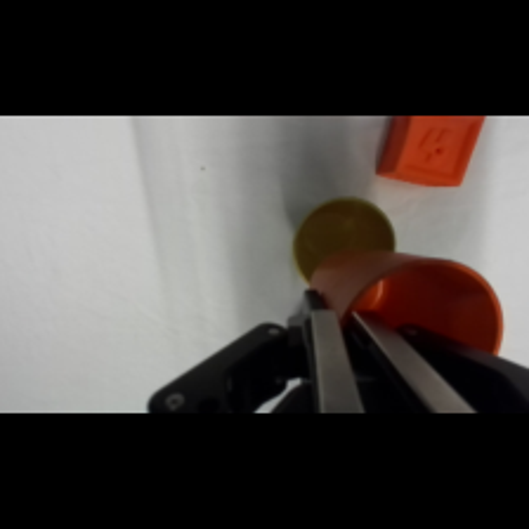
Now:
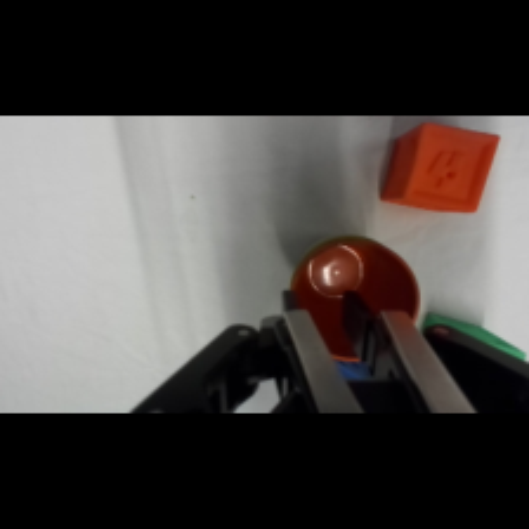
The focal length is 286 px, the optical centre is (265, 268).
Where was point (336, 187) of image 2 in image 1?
[336, 162]
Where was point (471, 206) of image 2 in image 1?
[456, 180]
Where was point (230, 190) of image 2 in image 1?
[239, 162]
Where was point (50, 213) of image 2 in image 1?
[74, 182]
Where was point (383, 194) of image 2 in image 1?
[379, 169]
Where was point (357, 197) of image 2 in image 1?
[356, 171]
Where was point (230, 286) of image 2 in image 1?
[237, 253]
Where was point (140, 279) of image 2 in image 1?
[155, 245]
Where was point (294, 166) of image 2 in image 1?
[298, 141]
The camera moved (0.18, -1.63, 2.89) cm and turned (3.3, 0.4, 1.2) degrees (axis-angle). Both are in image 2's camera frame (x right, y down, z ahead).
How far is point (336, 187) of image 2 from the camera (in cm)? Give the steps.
Same point in image 1: (336, 162)
Lens distortion: small
Corrected for the turn = (336, 162) rotated by (-3.3, -0.4, -1.2) degrees = (331, 179)
Disparity in y = 179 - 187 = -8 px, too small to triangulate
Estimated depth: about 26.0 cm
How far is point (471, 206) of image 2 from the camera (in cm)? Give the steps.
Same point in image 1: (456, 180)
Lens distortion: small
Corrected for the turn = (456, 180) rotated by (-3.3, -0.4, -1.2) degrees = (448, 194)
Disparity in x = 448 - 471 = -23 px
Pixels from centre = 448 - 265 = 183 px
Depth = (focal length * move right - pixels from centre * move ahead) / disparity = (286 * 0.18 - 183 * 2.89) / (-23) = (51.48 - 528.87) / (-23) = -477.39 / (-23) = 20.8 cm
